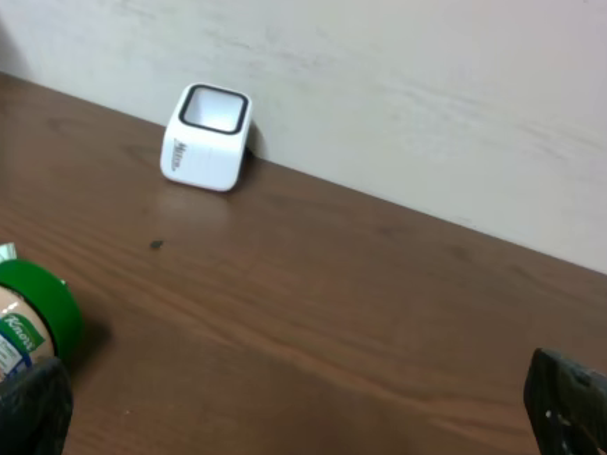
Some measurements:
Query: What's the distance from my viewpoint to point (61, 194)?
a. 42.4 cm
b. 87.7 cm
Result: a
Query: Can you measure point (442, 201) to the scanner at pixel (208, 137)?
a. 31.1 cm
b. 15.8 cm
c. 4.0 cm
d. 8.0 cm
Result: a
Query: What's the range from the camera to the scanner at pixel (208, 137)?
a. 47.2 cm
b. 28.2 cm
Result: a
